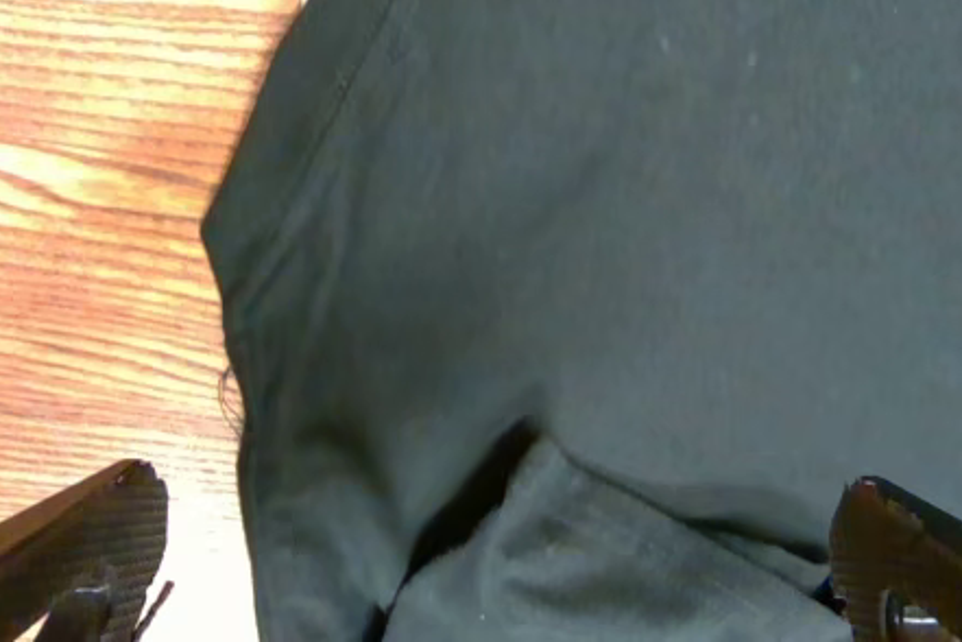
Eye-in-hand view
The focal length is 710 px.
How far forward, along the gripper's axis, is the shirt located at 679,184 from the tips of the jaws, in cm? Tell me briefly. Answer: 14.0 centimetres.
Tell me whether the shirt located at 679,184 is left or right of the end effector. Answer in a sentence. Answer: The answer is right.
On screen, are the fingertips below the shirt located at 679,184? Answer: Yes.
